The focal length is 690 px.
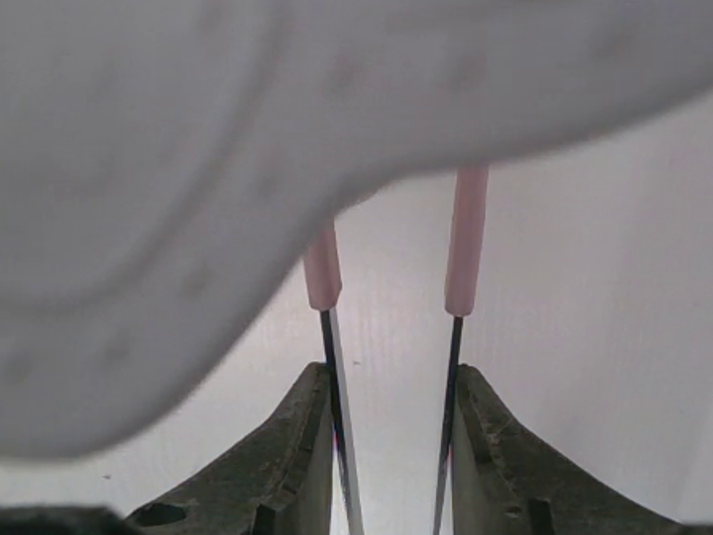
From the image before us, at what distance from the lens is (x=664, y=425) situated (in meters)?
0.356

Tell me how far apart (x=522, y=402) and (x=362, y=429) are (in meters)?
0.085

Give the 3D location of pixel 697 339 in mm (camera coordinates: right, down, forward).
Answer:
(172, 36, 332)

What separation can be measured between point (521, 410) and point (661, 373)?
0.074 meters

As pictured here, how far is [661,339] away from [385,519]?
18.2 centimetres

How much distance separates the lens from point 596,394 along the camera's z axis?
347 millimetres

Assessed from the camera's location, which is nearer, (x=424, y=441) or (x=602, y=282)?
(x=602, y=282)

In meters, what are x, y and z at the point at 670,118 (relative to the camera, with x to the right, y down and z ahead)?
(0.134, -0.063, 0.285)

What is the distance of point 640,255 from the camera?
12.31 inches

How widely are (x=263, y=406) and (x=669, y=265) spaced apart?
0.212 m

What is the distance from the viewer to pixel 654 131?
288 mm

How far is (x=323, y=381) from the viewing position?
0.417ft

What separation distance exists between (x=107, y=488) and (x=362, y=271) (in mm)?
192

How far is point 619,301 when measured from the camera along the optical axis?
0.324 m

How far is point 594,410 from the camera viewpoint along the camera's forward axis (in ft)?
1.153

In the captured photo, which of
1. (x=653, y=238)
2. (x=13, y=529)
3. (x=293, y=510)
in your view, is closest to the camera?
(x=13, y=529)

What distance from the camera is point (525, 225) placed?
30.8cm

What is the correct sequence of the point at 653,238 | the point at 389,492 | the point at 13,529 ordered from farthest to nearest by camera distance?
the point at 389,492
the point at 653,238
the point at 13,529

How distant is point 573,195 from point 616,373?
0.335 feet

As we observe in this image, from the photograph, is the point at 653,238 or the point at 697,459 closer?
the point at 653,238

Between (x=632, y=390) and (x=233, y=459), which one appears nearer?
(x=233, y=459)

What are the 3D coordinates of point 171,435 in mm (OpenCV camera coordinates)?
(-97, 88, 363)

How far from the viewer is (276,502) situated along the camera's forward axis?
0.250 feet
